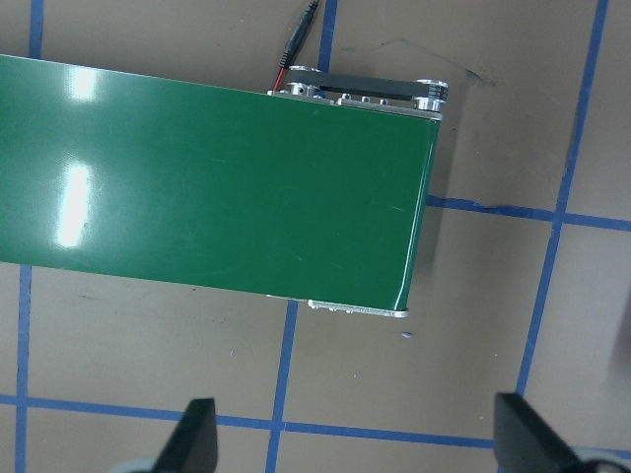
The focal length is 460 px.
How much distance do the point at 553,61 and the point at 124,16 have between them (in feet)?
1.227

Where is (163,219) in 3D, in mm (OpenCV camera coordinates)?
(-119, -13, 346)

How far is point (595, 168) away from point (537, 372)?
8.16 inches

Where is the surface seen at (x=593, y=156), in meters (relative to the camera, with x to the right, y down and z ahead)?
(0.254, -0.074, 0.423)

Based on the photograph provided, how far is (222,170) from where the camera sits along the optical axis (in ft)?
1.121

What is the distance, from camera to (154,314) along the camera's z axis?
426 mm

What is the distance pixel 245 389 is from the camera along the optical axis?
0.444 meters

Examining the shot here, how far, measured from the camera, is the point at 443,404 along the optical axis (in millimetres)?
458

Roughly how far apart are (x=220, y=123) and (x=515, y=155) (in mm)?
266

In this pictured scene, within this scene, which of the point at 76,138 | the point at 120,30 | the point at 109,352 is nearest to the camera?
the point at 76,138

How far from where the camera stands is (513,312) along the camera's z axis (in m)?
0.446

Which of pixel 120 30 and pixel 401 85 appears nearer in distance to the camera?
pixel 401 85

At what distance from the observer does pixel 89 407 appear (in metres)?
0.439

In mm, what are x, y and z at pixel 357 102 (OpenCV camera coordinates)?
(28, -98, 334)

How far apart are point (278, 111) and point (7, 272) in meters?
0.293

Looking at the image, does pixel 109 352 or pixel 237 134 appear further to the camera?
pixel 109 352

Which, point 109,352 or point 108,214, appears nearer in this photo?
point 108,214

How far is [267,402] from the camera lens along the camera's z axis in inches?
17.61

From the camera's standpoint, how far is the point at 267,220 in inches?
13.75

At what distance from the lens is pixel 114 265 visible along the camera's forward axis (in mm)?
349

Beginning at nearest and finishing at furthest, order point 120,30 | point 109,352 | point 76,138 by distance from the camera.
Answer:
point 76,138, point 120,30, point 109,352

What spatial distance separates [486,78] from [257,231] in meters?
0.245

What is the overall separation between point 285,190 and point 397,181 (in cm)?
8.6
